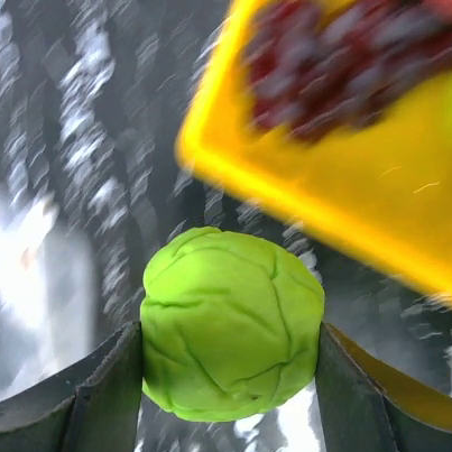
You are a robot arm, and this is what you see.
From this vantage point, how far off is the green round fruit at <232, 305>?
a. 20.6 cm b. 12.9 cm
b.

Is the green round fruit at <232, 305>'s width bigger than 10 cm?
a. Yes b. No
b.

